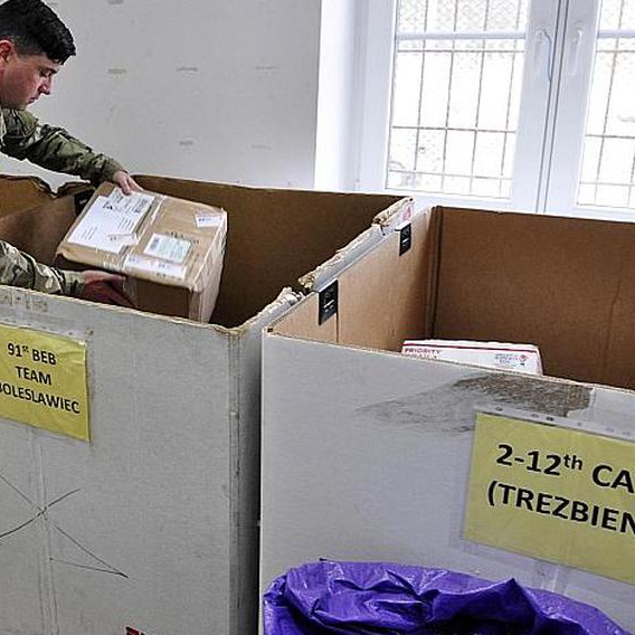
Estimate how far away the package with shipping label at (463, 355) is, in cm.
157.4
